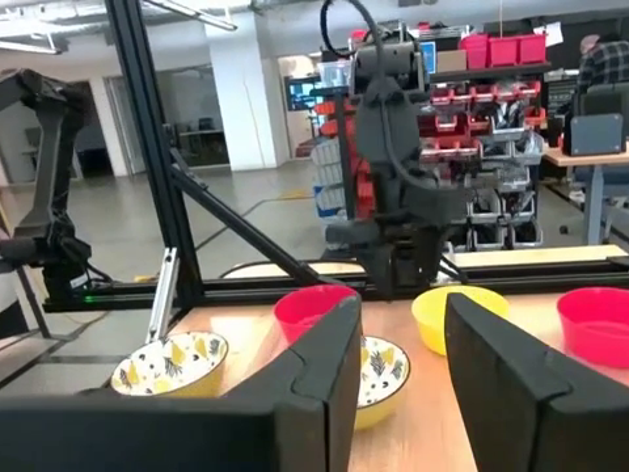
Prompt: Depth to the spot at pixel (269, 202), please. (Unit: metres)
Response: 4.567 metres

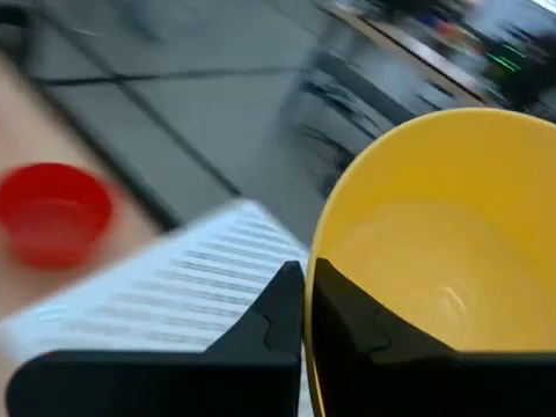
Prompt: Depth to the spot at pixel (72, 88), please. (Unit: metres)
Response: 1.941 metres

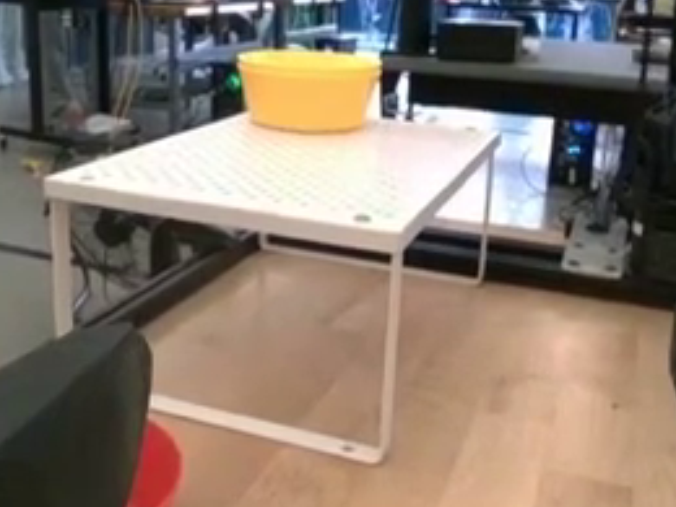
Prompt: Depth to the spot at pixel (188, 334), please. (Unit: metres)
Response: 0.616 metres

